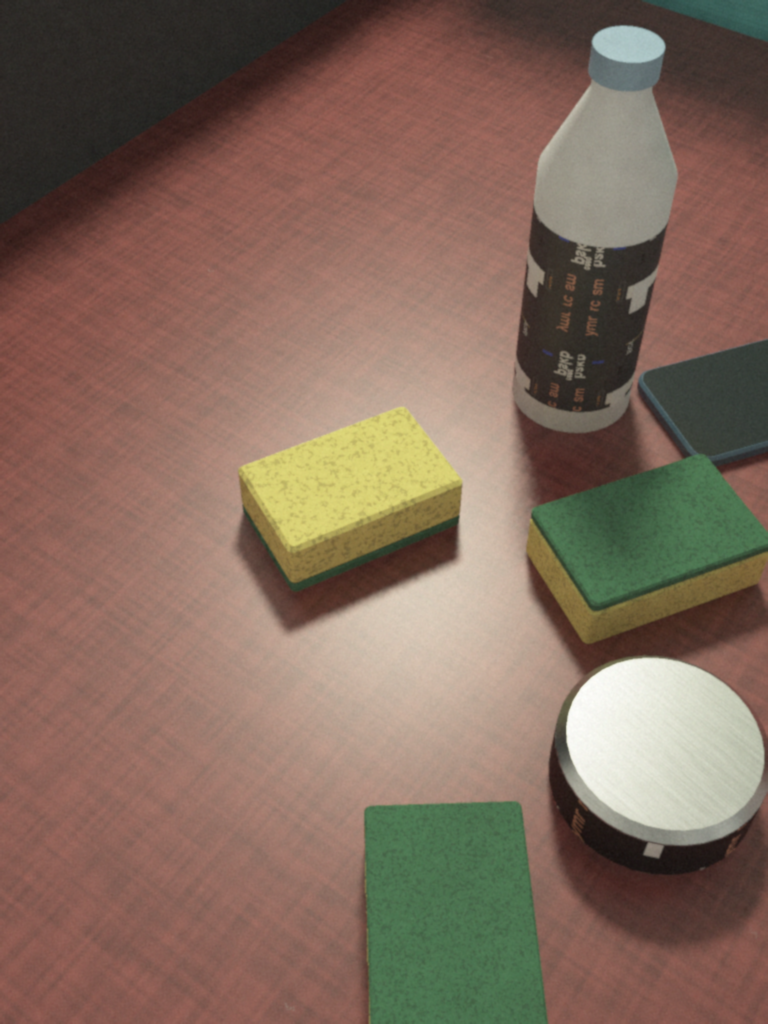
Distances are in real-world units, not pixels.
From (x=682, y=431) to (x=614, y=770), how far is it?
0.221m

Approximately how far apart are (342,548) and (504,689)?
9.8cm

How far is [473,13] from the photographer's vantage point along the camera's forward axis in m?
0.932

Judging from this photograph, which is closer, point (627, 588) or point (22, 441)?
point (627, 588)

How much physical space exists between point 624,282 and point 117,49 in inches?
15.35

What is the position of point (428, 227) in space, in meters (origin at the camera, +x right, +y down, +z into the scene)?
(0.027, -0.176, 0.757)

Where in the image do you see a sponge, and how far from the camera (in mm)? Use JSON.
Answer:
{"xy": [646, 547], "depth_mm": 551}

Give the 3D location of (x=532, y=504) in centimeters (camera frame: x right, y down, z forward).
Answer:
(7.4, -0.4, 60.9)

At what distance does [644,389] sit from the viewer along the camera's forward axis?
65.4cm

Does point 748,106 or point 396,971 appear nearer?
point 396,971

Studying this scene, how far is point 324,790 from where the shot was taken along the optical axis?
1.661 ft

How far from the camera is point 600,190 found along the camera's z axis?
1.752 ft

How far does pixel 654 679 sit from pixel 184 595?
0.713 ft

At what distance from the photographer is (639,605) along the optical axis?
545mm

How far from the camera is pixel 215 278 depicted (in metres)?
0.723

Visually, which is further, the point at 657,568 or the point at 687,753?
the point at 657,568

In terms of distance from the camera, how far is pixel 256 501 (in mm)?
570

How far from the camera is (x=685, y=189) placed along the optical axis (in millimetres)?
785
